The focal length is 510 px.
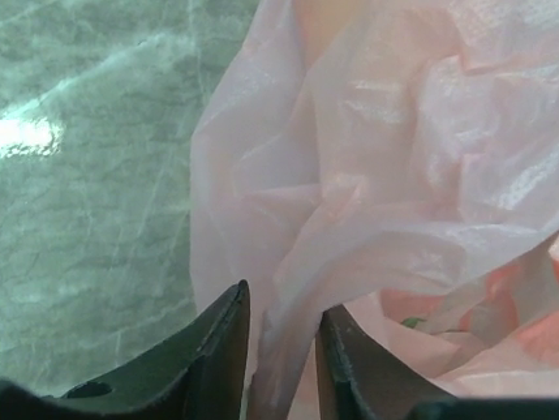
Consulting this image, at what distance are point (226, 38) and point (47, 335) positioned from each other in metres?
0.14

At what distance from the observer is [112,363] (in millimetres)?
210

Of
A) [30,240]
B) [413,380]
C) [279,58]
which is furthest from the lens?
[279,58]

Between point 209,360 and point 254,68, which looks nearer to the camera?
point 209,360

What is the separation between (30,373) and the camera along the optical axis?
7.85 inches

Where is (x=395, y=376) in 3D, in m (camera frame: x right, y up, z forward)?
(0.019, -0.027, 0.082)

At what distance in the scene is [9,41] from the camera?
0.20m

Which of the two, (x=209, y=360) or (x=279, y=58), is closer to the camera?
(x=209, y=360)

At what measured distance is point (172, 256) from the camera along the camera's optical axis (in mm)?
218

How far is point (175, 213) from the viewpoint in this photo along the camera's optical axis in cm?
21.8

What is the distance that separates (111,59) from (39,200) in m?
0.06

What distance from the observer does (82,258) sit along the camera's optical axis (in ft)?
0.68

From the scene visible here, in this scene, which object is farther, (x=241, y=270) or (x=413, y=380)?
(x=241, y=270)

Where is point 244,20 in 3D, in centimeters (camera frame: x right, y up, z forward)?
(-1.5, 8.3, 22.8)

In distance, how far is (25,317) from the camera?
0.20 metres

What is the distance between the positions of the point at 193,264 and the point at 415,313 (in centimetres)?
10.2

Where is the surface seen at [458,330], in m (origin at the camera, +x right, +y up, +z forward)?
(0.084, -0.056, 0.232)

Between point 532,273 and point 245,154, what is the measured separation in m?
0.14

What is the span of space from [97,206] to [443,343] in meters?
0.16

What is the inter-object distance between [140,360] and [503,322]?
191 millimetres

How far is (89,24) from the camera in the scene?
0.676 ft

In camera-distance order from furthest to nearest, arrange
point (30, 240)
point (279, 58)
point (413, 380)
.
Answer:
point (279, 58)
point (30, 240)
point (413, 380)

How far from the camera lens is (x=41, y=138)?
7.89 inches
